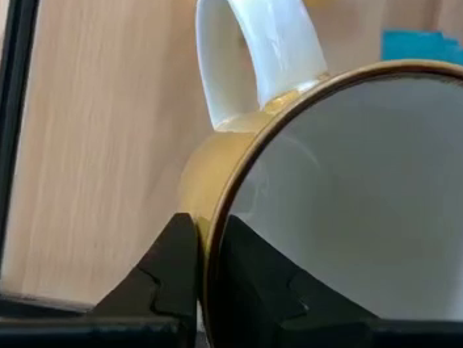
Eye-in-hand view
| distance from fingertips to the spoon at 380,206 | No spoon in view |
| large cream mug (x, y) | 392,187 |
